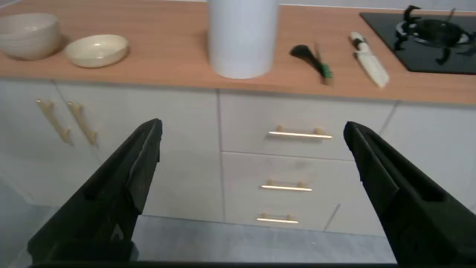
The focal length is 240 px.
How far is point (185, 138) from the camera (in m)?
0.68
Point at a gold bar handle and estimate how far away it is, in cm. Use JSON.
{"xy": [320, 134], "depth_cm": 62.2}
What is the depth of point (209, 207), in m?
0.97
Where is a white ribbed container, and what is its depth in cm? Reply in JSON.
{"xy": [243, 18], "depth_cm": 44.7}
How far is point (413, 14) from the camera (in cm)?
87.9
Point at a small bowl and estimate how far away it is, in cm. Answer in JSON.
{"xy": [98, 45], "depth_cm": 61.2}
